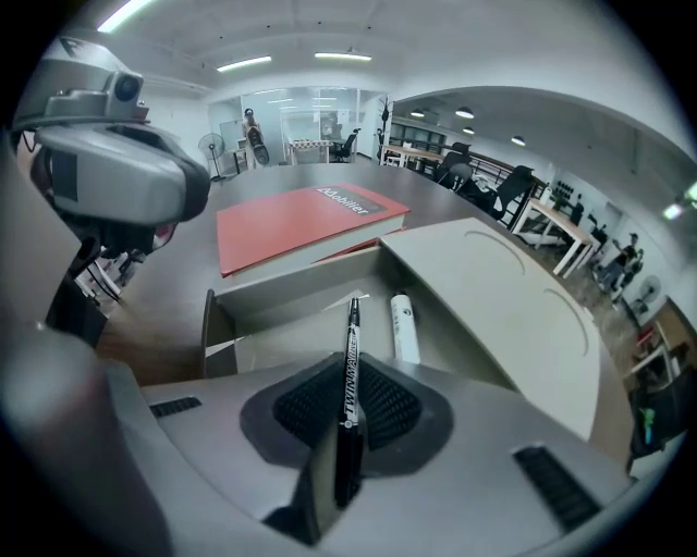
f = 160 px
Query: Work out how far the surface at (227, 309) is from the camera's viewpoint. In metres, please.
Result: 0.115
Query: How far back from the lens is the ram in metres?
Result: not in the image
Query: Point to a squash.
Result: not in the image
Query: Quick sanity check: the black pen more than 0.3 m out from the camera? Return a boolean.
Result: false
Query: Locate a white marker with one point.
Result: (403, 327)
